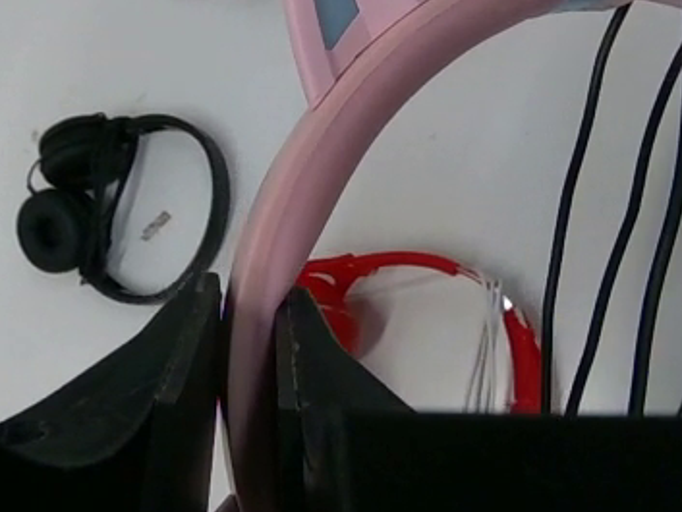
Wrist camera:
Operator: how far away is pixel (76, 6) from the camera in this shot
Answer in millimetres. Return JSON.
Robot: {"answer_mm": 669}
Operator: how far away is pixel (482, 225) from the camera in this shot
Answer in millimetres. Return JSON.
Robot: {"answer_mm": 503}
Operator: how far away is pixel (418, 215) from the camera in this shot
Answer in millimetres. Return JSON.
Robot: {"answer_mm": 520}
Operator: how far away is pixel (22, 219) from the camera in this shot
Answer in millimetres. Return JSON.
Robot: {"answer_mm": 586}
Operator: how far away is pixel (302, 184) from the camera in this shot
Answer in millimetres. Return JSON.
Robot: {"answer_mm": 130}
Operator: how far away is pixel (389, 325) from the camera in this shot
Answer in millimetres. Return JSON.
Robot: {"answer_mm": 515}
